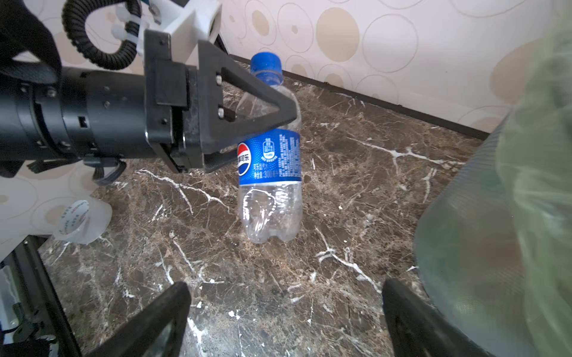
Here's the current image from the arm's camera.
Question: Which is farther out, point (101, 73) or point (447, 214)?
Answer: My answer is point (447, 214).

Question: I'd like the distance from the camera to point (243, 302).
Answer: 335 mm.

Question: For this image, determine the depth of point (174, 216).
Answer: Its depth is about 440 mm.

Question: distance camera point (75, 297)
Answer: Depth: 406 mm.

